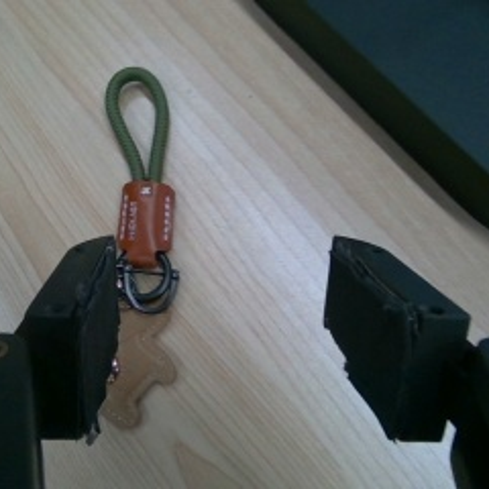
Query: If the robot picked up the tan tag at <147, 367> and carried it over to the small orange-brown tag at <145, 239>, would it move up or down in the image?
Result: up
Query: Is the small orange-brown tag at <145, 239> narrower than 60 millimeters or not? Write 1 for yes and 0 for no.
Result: 1
